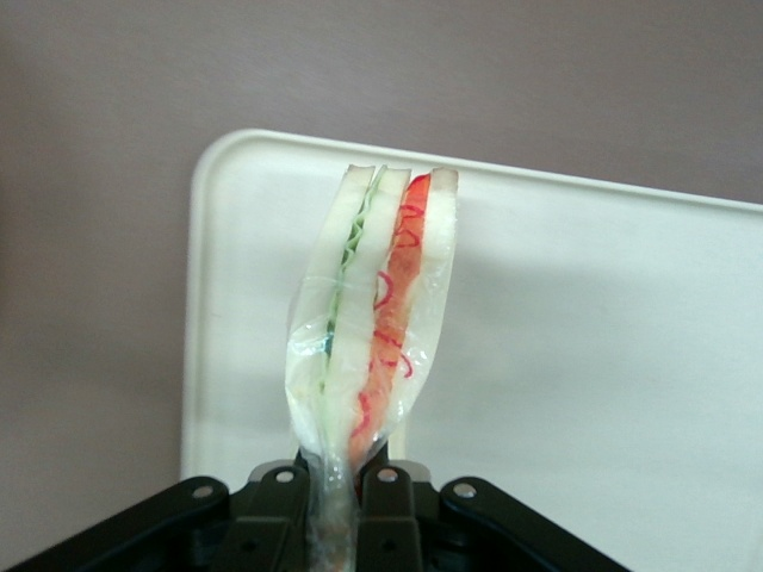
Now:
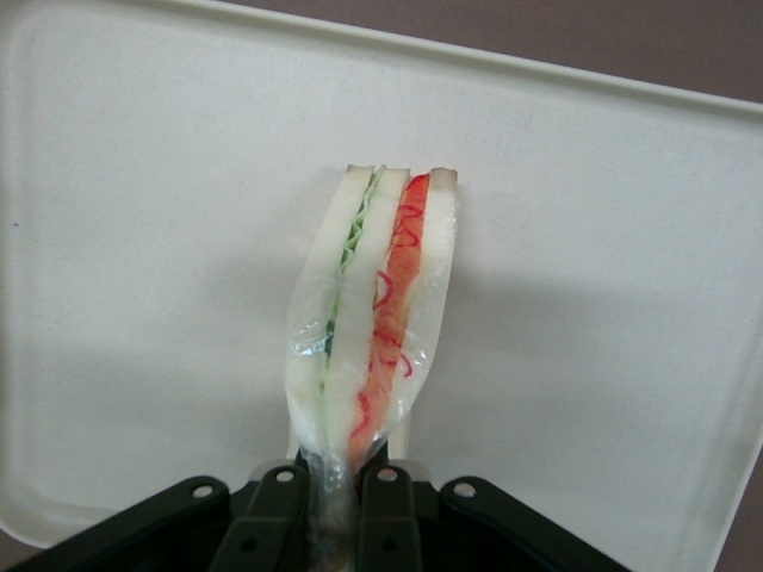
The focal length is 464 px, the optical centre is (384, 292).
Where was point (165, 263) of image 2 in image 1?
hidden
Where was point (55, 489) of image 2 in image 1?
hidden
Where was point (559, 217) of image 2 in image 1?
[660, 302]
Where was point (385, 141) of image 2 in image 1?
[520, 246]
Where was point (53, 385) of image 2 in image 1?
[240, 438]
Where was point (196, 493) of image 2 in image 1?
on the gripper
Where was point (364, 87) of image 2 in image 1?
[504, 205]
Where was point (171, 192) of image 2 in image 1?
hidden
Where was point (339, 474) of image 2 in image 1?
moved
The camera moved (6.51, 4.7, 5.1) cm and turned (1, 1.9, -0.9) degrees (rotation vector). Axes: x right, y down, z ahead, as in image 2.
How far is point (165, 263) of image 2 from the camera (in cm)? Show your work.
In image 1: hidden, so can't triangulate
Depth ≈ 21.4 cm
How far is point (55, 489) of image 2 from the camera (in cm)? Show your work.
In image 1: hidden, so can't triangulate
Depth ≈ 24.0 cm
